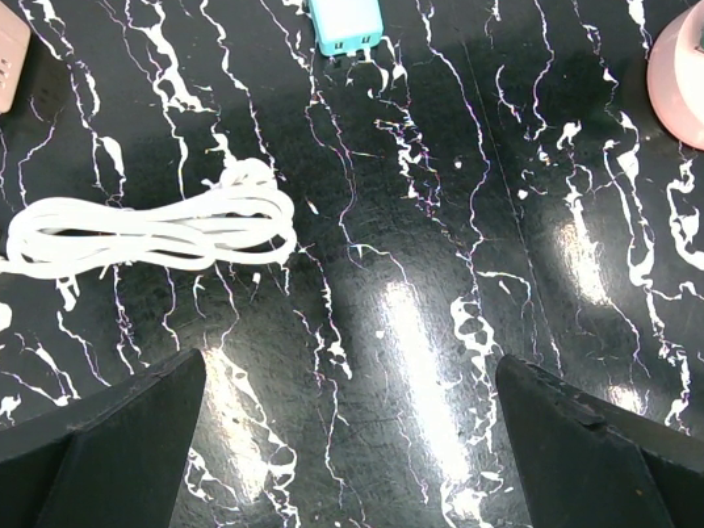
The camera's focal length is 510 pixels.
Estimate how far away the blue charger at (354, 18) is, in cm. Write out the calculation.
True size ≈ 4.3 cm
Edge pixels: (311, 18), (381, 18)
Apparent size = 381 − 311 = 70 px
Distance = focal length × true size / apparent size = 510 × 4.3 / 70 = 31.3 cm
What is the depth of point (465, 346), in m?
0.350
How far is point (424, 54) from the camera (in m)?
0.343
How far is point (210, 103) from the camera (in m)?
0.334
